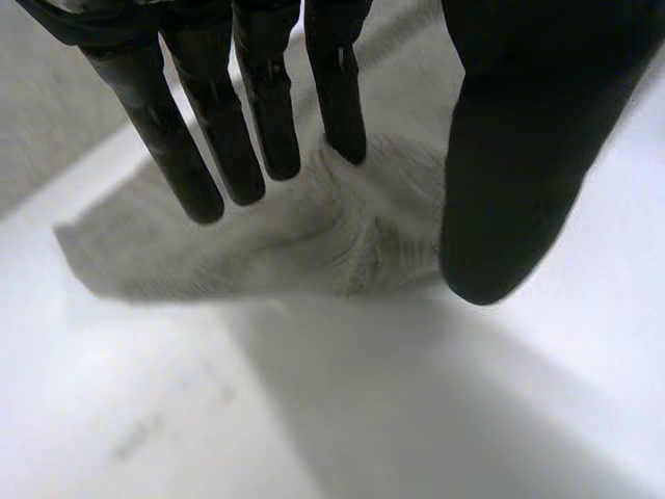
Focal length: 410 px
Q: How far away does pixel (31, 151) sit from the point where this was shot?
1: 22.9 inches
2: 38.1 inches
3: 13.8 inches
A: 1
Q: Taking depth into account, what's the distance between pixel (82, 109) and pixel (27, 31)?
1: 8.5 inches
2: 4.2 inches
A: 2
Q: I'd like the distance from the camera to pixel (27, 31).
1: 12.2 inches
2: 7.1 inches
3: 4.2 inches
4: 21.0 inches
A: 4
Q: Which is closer to the camera if you compare pixel (25, 225) and pixel (3, 269)?
1: pixel (3, 269)
2: pixel (25, 225)
A: 1
Q: how far is pixel (25, 225) from pixel (31, 151) in real life
1: 2.7 inches
2: 9.3 inches
3: 5.0 inches
A: 3
Q: Find out if pixel (47, 179) is farther than 10 inches from the camera
1: Yes
2: No
A: 1
